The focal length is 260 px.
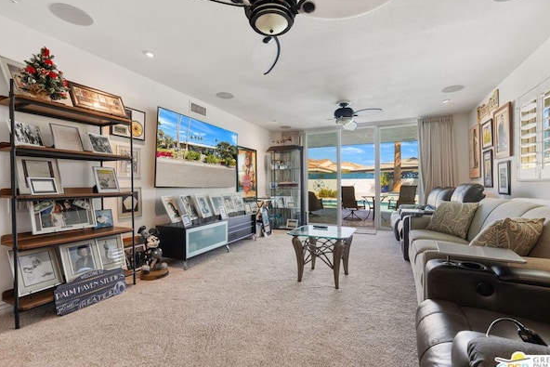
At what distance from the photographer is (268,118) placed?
5672mm

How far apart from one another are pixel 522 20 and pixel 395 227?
3044 mm

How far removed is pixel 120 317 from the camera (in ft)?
7.07

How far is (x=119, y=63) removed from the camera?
10.3 feet

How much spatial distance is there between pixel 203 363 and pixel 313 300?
3.68ft

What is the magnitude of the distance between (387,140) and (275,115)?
277 cm

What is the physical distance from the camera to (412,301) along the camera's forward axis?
230cm

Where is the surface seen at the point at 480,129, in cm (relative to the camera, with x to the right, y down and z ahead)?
(355, -93, 436)

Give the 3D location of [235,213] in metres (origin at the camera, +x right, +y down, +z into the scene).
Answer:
(-0.72, 0.55, 4.83)

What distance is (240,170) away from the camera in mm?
5551

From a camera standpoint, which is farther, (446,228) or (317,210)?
(317,210)

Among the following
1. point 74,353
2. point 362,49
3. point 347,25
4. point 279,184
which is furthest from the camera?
point 279,184

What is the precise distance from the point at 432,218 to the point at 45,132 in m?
4.29

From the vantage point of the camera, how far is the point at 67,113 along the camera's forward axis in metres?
2.56

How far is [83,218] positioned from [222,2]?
246 centimetres

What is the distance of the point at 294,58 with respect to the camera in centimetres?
292

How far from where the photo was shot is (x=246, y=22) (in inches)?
90.8

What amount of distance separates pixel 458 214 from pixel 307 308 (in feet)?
6.87

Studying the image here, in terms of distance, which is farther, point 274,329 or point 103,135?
point 103,135

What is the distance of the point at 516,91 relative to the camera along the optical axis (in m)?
3.14

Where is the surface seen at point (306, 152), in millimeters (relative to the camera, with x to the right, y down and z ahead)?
(825, -799, 6775)

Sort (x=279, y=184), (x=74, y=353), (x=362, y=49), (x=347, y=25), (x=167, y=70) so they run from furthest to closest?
(x=279, y=184) → (x=167, y=70) → (x=362, y=49) → (x=347, y=25) → (x=74, y=353)

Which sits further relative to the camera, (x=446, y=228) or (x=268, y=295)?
(x=446, y=228)
